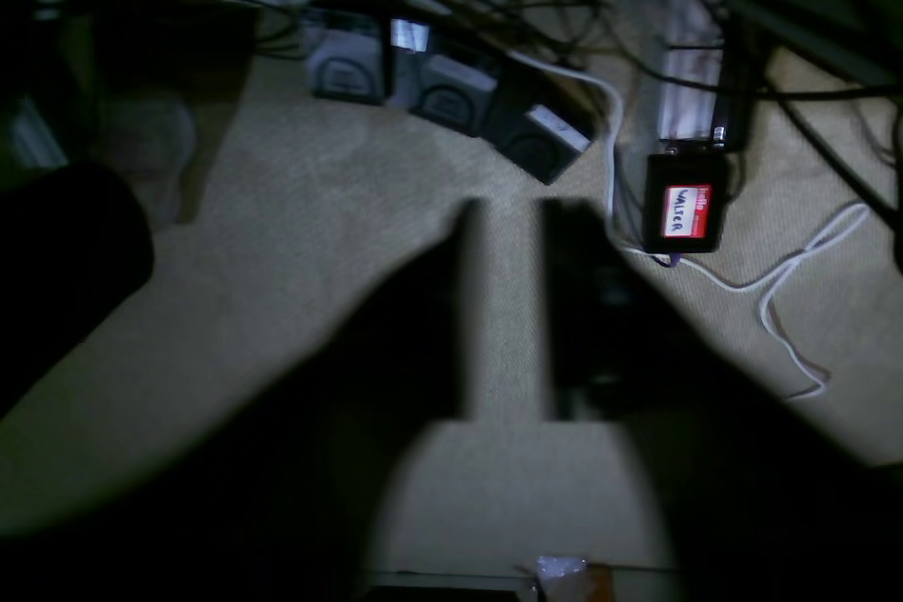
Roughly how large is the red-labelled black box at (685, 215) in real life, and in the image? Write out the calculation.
True size: about 12.7 cm
Edge pixels: (685, 153), (685, 252)
Size in pixels = 252 - 153 = 99 px
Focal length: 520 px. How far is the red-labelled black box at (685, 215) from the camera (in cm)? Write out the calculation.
Distance = focal length * true size / size in pixels = 520 * 12.7 / 99 = 66.7 cm
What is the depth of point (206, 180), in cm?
71.6
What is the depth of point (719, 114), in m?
0.578
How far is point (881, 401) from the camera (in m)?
0.863
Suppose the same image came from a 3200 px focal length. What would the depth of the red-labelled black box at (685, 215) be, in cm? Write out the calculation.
Distance = focal length * true size / size in pixels = 3200 * 12.7 / 99 = 410.5 cm
